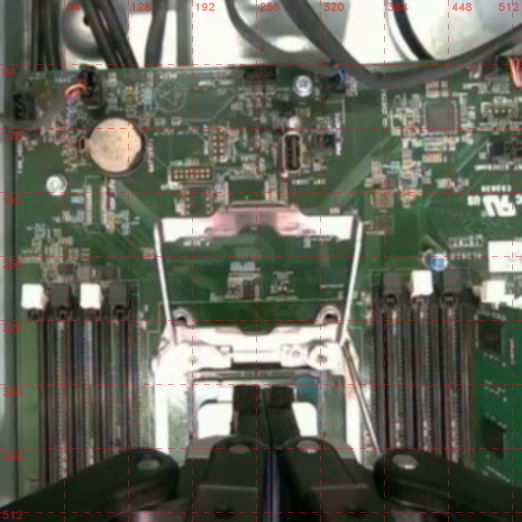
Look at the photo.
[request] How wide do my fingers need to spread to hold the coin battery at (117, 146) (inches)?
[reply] 0.9 inches
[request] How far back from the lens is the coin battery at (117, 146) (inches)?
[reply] 8.0 inches
